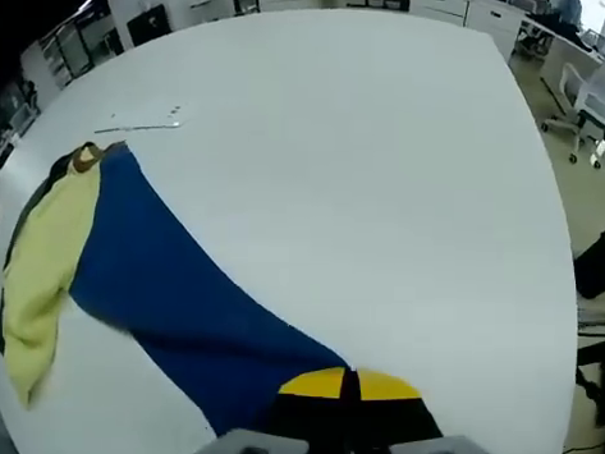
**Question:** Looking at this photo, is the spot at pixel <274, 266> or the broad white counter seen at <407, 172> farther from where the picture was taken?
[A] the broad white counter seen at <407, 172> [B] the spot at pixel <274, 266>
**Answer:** A

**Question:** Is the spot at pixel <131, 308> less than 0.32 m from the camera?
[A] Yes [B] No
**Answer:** A

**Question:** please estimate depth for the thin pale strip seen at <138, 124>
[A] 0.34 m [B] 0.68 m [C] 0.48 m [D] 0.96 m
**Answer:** A

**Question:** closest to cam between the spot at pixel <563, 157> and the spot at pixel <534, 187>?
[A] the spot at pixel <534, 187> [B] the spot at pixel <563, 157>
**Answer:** A

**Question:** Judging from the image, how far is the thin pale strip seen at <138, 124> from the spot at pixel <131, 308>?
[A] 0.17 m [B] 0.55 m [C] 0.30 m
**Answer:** C

